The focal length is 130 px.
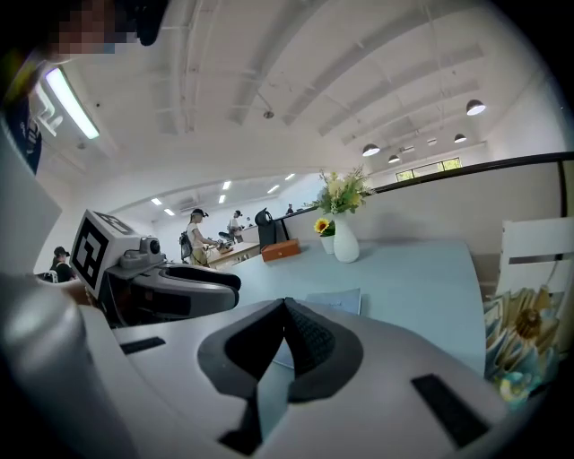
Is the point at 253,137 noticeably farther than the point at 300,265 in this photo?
Yes

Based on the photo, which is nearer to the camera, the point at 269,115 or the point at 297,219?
the point at 297,219

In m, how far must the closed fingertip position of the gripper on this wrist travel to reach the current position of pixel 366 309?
0.263

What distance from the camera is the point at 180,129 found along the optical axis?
1.927 metres

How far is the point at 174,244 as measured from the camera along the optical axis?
4040 mm

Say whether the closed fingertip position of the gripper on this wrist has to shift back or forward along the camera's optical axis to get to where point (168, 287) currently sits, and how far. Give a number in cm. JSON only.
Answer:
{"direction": "back", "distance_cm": 2.0}

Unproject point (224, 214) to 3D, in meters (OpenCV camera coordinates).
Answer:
(-2.327, -0.666, 4.839)

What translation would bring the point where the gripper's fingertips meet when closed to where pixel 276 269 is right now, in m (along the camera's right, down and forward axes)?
(-0.040, 0.134, 0.557)

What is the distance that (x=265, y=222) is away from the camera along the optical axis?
1369 mm

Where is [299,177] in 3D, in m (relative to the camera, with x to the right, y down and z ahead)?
(0.518, -2.177, 5.175)

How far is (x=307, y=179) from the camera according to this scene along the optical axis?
5.219 meters

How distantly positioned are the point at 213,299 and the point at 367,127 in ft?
17.830

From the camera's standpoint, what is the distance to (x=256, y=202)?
5115mm

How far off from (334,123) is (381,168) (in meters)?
2.583

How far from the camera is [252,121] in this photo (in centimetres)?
271.1

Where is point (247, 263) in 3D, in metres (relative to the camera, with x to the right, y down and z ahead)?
(-0.281, 0.223, 0.940)

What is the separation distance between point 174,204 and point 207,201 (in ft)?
4.124

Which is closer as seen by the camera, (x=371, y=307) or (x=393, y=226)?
(x=371, y=307)

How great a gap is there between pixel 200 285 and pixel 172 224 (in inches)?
225.86

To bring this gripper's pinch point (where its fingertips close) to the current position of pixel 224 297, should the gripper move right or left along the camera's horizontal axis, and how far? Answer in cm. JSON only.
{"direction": "left", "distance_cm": 5.0}

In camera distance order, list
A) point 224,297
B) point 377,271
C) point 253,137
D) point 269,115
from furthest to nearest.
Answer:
point 253,137 > point 269,115 > point 377,271 > point 224,297

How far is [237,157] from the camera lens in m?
2.659

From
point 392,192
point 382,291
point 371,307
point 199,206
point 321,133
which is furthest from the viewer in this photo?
point 199,206

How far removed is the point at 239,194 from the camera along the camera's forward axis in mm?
4856

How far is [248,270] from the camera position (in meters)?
0.774

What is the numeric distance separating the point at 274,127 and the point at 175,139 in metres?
2.445

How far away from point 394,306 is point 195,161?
3.269 metres
